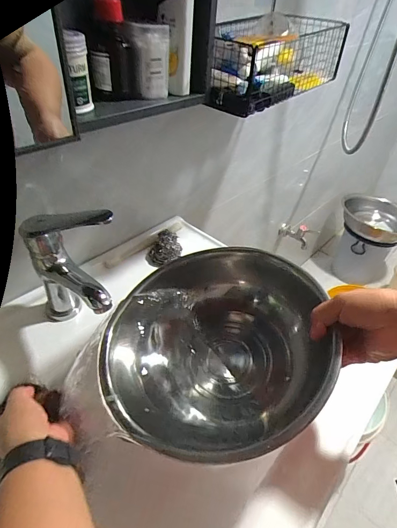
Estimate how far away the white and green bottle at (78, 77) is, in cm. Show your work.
Endpoints: (73, 30), (86, 113)
Actual size ≈ 8.9 cm
Apparent size = √((86 − 73)² + (113 − 30)²) = 84 px
Focal length ≈ 330 px
Distance from the camera = focal length × actual size / apparent size = 330 × 8.9 / 84 = 35.0 cm
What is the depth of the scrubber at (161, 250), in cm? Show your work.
Endpoints: (145, 259), (179, 242)
Actual size ≈ 6.8 cm
Apparent size = √((179 − 145)² + (259 − 242)²) = 38 px
Distance from the camera = focal length × actual size / apparent size = 330 × 6.8 / 38 = 59.1 cm
